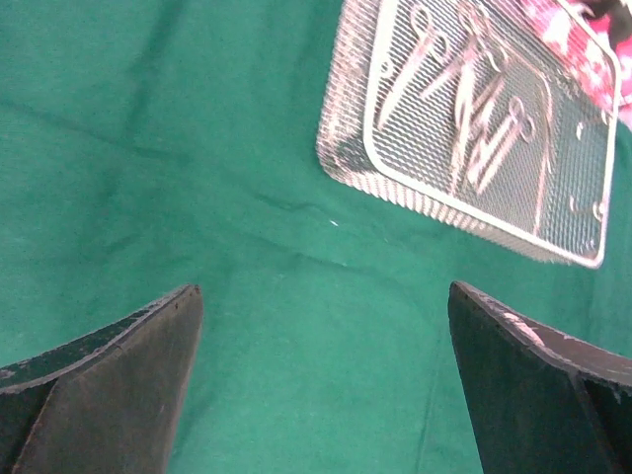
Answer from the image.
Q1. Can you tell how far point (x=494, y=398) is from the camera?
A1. 4.1 in

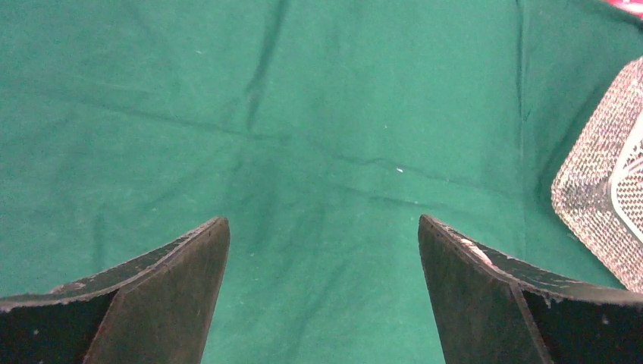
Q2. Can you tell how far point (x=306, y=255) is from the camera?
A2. 11.7 in

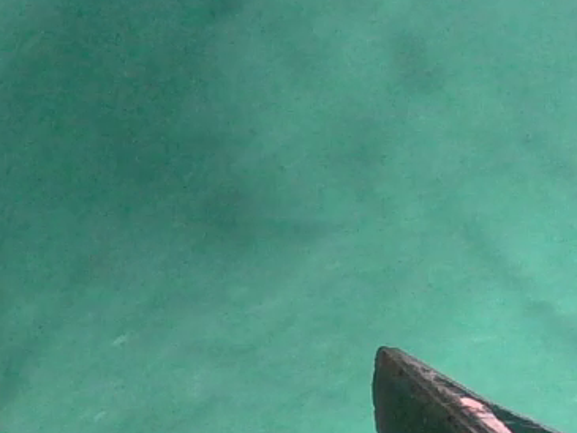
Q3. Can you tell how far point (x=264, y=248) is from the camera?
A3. 6.8 in

